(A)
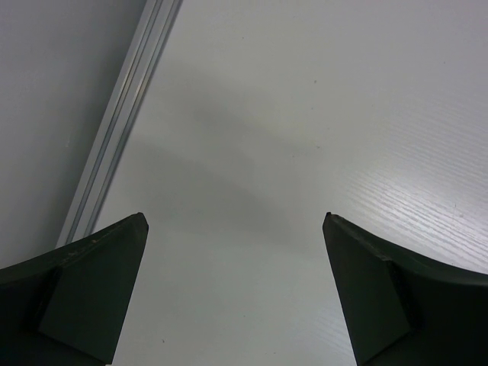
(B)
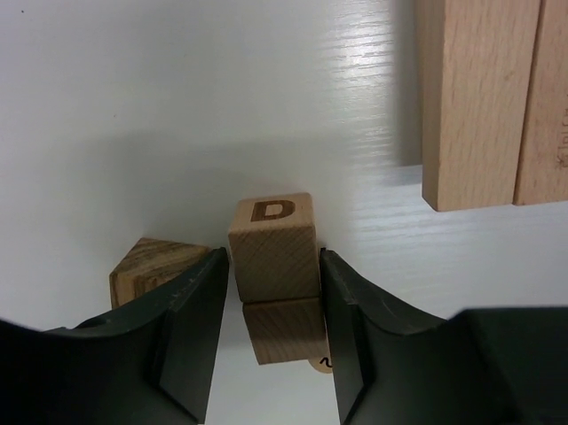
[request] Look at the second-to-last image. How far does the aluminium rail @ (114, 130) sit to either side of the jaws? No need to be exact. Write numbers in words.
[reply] left by one hundred twenty-two millimetres
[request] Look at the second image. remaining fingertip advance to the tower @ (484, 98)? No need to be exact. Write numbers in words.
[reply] six millimetres
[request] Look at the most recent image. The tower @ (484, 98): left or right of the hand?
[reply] right
